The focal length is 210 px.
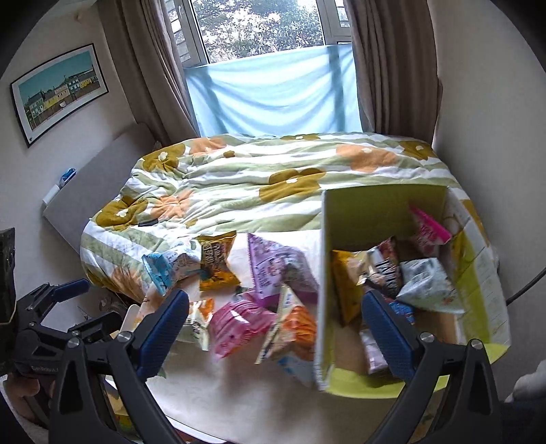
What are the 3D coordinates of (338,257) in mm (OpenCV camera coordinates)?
(97, 36, 304)

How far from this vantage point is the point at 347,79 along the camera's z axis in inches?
42.61

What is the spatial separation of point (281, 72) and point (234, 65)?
1.126ft

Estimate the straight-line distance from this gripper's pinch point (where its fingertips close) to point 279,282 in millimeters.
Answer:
166

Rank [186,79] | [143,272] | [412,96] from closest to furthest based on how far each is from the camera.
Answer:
1. [143,272]
2. [412,96]
3. [186,79]

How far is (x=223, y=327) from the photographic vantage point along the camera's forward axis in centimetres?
27.7

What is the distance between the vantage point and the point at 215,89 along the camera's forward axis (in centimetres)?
126.8

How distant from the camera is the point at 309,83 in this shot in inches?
45.86

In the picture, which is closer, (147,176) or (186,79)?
(147,176)

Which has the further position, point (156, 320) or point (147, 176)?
point (147, 176)

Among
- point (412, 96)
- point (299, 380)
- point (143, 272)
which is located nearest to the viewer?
point (299, 380)

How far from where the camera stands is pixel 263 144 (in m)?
1.159

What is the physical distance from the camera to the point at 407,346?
0.061 m

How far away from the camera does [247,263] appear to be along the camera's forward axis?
1.409 feet

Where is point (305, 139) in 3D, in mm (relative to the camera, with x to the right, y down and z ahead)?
(194, -560, 1149)

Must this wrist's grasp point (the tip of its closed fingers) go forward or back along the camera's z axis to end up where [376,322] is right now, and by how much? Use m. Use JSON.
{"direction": "back", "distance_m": 0.041}

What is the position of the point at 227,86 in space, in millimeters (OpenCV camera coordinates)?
(-339, -1092, 1249)

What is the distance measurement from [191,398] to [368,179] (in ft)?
3.056

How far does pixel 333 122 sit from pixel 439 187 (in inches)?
51.17

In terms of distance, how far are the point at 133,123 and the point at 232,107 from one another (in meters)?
0.849

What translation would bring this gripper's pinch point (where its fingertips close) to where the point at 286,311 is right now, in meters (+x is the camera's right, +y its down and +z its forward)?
(0.015, 0.063, 0.123)

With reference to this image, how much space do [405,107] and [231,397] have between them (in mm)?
1627

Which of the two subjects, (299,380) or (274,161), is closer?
(299,380)

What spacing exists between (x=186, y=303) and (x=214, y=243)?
0.296 metres

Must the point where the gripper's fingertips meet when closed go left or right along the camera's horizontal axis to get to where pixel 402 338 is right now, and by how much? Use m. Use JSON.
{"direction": "right", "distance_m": 0.052}

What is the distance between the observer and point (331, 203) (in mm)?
345

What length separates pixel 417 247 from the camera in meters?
0.310
